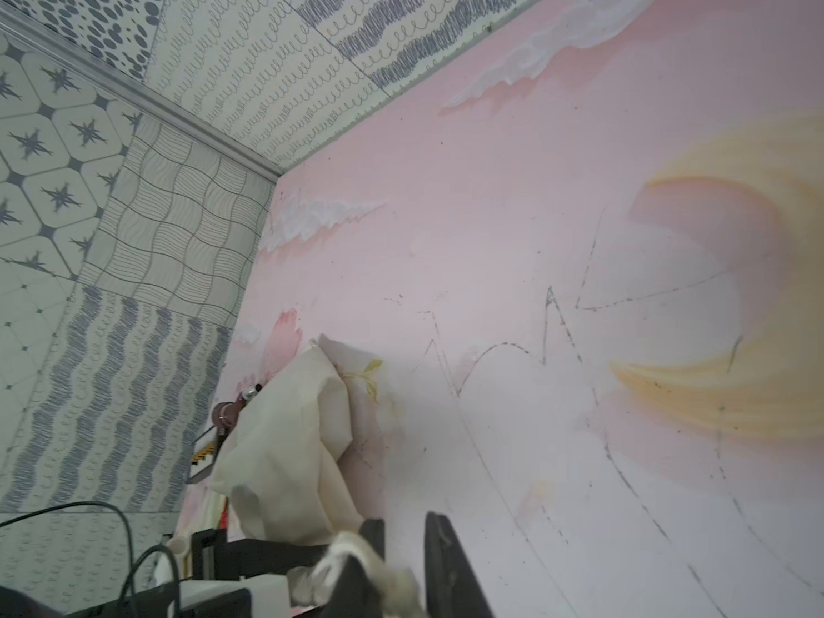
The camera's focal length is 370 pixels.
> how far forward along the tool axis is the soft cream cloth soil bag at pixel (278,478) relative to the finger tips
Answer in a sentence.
The along-axis distance from the fingertips to the soft cream cloth soil bag works out to 15.8 cm.
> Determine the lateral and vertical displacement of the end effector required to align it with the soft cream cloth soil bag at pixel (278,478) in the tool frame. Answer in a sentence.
The sideways and vertical offset from the gripper's axis to the soft cream cloth soil bag at pixel (278,478) is 10.2 cm to the left and 15.3 cm down.
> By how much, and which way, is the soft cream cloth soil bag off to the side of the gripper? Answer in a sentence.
With respect to the gripper tips, the lateral displacement of the soft cream cloth soil bag is 10.2 cm to the left.
